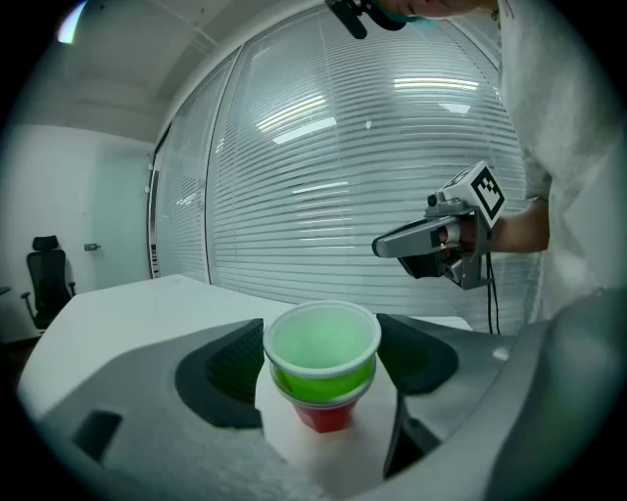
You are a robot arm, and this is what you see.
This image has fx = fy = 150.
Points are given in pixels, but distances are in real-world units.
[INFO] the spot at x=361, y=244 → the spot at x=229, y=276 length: 486 millimeters
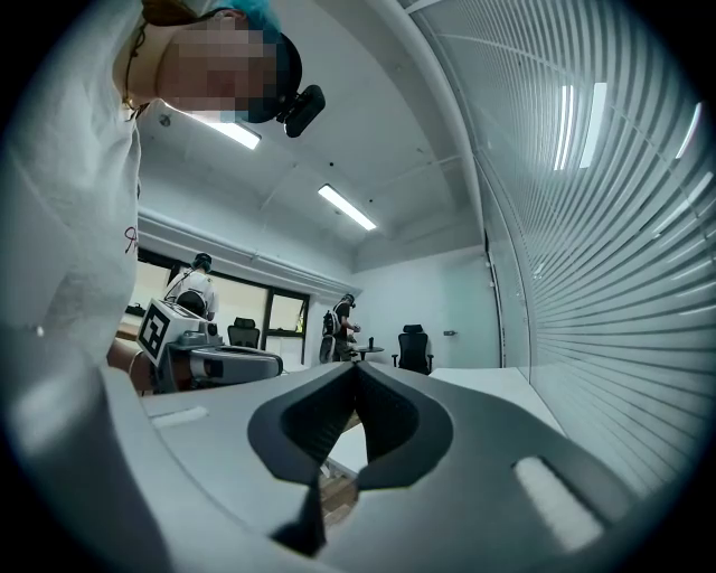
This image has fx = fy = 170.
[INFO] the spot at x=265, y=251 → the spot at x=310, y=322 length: 1760 millimeters
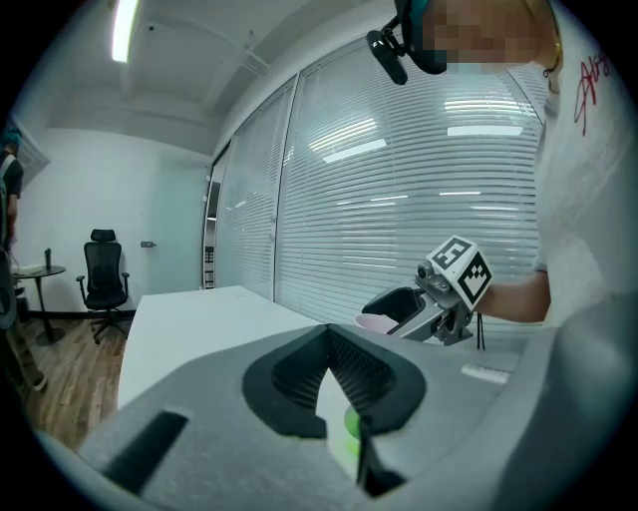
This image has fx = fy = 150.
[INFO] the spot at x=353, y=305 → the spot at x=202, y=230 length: 2450 millimeters
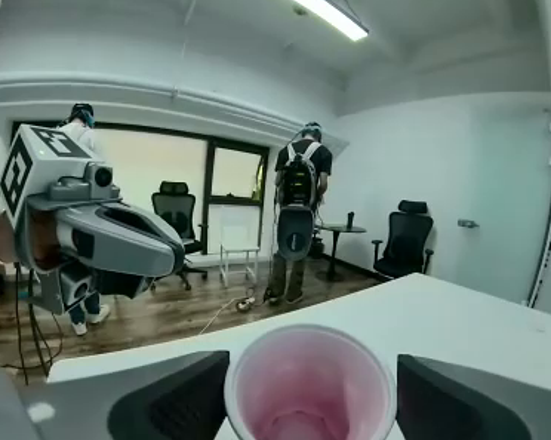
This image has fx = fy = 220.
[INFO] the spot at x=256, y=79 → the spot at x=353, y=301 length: 3220 millimeters
